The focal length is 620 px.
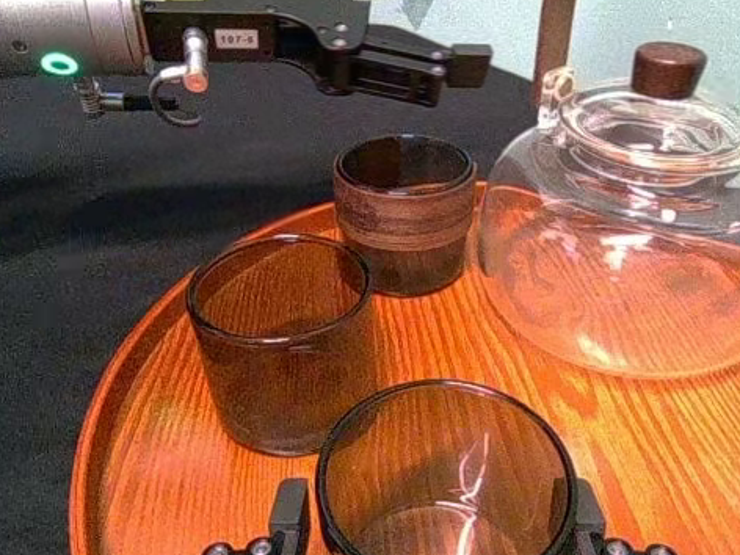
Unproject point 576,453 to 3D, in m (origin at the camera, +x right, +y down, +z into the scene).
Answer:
(0.078, 0.067, 0.226)

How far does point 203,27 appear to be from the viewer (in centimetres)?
27.4

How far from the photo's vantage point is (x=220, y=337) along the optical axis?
20.0cm

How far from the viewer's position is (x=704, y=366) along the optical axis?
23.9 cm

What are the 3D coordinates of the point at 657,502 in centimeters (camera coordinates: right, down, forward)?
(10.1, 7.9, 20.6)

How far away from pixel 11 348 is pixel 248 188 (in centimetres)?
18.1

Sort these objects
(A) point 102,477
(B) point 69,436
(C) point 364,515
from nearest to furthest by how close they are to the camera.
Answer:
(C) point 364,515
(A) point 102,477
(B) point 69,436

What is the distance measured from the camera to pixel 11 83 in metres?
0.64

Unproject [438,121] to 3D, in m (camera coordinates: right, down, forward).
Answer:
(0.057, -0.129, 0.517)

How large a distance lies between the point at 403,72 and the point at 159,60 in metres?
0.11

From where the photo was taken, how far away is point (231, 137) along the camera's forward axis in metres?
0.51

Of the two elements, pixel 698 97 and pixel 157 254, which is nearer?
pixel 698 97

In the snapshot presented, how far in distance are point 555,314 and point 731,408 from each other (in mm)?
81

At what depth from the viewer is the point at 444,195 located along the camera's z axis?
0.28 m

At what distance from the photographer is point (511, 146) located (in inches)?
11.21

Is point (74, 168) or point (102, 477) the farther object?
point (74, 168)

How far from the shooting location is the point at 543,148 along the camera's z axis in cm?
26.5

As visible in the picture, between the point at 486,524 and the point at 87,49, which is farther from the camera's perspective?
the point at 87,49

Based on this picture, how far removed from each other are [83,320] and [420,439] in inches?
8.11

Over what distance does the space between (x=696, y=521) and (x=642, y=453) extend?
3.1 cm

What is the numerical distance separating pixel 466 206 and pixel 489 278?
38 mm

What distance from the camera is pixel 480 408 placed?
18.0 cm

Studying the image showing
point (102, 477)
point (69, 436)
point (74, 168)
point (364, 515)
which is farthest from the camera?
point (74, 168)
